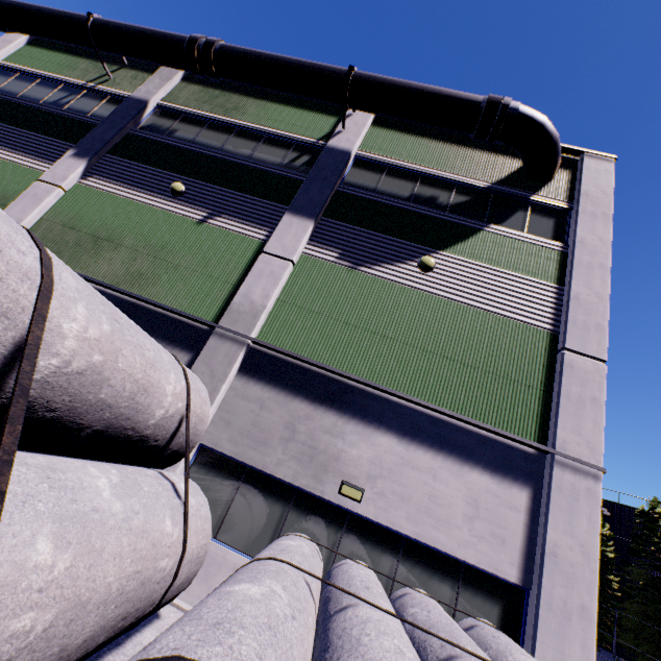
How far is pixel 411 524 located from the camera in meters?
6.56

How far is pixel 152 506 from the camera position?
4140 millimetres

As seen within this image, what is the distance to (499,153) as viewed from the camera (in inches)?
442

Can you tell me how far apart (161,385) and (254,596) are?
3.20 m

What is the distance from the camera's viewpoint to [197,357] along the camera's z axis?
7.95m

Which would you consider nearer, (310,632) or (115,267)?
(310,632)

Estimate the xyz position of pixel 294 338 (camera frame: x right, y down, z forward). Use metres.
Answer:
(-0.90, 0.19, 8.33)

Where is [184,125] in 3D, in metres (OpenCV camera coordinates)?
(-5.40, -7.55, 12.24)

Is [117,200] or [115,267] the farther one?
[117,200]

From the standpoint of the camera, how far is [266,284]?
8786mm

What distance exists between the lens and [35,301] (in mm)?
2730

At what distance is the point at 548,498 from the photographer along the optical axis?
21.5 ft

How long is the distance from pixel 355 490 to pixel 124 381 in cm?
472

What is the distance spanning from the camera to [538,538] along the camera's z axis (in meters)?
6.41

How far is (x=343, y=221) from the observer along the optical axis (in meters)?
9.98

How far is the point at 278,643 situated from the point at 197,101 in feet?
51.8

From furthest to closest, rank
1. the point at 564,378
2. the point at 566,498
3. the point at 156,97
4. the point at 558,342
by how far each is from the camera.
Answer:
the point at 156,97 → the point at 558,342 → the point at 564,378 → the point at 566,498

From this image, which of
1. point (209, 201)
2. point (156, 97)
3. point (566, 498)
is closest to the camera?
point (566, 498)

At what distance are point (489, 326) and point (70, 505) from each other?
8506 mm

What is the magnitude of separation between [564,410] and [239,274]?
27.9ft

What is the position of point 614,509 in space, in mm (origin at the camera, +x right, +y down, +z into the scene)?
(28028, 17637, 33105)

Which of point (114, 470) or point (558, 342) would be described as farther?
point (558, 342)

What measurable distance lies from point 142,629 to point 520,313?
9.76 meters
